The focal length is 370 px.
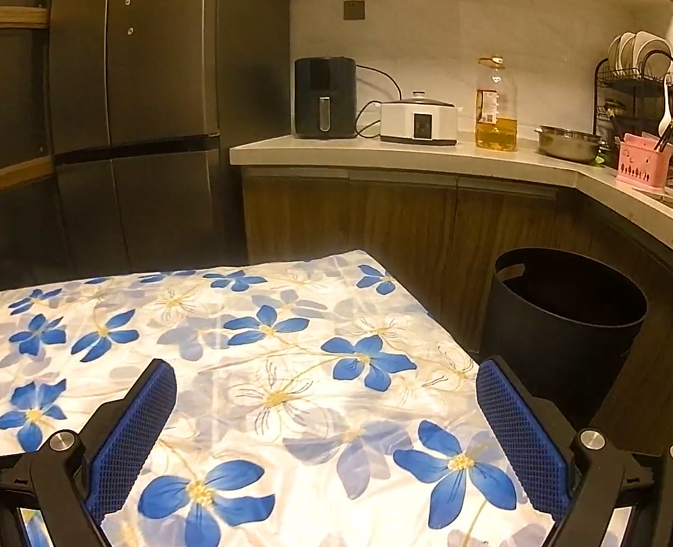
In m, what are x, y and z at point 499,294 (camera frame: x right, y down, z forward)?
(0.192, 0.025, 0.403)

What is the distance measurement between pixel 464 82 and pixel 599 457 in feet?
4.941

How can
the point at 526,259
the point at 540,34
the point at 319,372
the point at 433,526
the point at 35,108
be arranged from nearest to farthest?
the point at 433,526, the point at 319,372, the point at 526,259, the point at 35,108, the point at 540,34

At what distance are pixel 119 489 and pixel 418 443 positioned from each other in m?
0.264

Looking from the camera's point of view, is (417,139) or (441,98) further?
(441,98)

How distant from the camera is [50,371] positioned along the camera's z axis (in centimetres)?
31.3

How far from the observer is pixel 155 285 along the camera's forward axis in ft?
1.711

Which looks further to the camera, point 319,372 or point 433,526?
point 319,372

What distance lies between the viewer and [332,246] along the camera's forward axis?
1064mm

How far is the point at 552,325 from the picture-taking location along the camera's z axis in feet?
1.088

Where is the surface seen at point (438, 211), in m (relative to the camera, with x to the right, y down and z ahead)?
(0.275, -0.166, 0.958)

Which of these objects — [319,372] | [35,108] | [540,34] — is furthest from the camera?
[540,34]

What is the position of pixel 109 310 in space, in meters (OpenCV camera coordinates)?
(-0.316, 0.055, 0.442)

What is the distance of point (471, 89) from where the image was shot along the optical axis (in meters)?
1.260

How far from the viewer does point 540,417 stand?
76mm

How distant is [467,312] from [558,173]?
0.491 meters

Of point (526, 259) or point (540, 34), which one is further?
point (540, 34)

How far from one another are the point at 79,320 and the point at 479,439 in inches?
19.82

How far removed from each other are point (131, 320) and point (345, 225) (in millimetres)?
701

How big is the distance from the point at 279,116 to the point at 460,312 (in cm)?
96.6

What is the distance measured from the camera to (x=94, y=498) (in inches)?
2.16

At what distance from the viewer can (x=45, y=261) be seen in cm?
113.2

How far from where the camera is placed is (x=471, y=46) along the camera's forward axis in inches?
46.73
